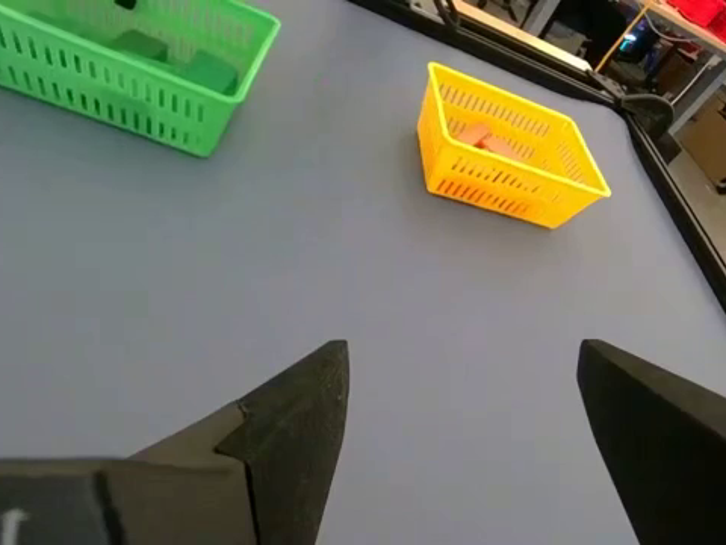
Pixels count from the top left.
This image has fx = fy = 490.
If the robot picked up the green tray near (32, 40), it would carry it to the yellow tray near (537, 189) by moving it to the right in the frame.
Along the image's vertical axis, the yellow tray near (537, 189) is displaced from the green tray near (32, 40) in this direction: down.
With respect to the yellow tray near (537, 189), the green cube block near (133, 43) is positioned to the left in the frame.
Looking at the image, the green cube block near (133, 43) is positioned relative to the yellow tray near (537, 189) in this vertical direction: up.
